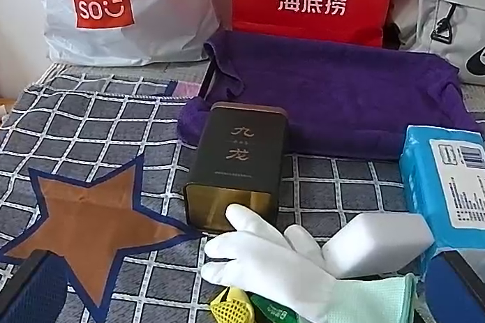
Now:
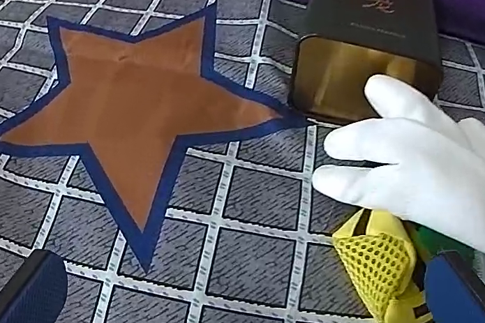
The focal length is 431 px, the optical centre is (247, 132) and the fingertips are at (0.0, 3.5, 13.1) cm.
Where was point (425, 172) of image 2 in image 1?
[251, 263]
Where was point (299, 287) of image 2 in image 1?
out of view
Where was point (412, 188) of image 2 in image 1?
[245, 273]
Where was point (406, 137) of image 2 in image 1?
[242, 242]
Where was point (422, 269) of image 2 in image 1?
[264, 319]
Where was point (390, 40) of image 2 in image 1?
[242, 180]
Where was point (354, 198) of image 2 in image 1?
[218, 280]
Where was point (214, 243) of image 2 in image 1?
[140, 312]
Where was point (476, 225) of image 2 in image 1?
[281, 294]
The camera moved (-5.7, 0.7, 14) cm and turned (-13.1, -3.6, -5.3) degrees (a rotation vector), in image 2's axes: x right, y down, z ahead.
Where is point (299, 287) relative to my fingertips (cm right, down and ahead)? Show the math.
Match in image 1: out of view, so can't triangulate
Estimated depth ≈ 19.0 cm
Right of the camera ≈ 2.4 cm
Down from the camera ≈ 7.2 cm
Offset = (right, down, depth) - fingertips = (2.4, 7.2, 19.0) - (0.0, 3.5, 13.1) = (2.4, 3.7, 5.9) cm
Would the fingertips close on that exact spot? no
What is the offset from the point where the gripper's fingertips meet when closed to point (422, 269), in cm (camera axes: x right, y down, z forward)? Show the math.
Match in image 1: (264, 319)
Lens distortion: too large to triangulate
Estimated depth ≈ 17.3 cm
Right of the camera ≈ 7.8 cm
Down from the camera ≈ 6.1 cm
Offset = (right, down, depth) - fingertips = (7.8, 6.1, 17.3) - (0.0, 3.5, 13.1) = (7.8, 2.6, 4.2) cm
Would the fingertips close on that exact spot? no
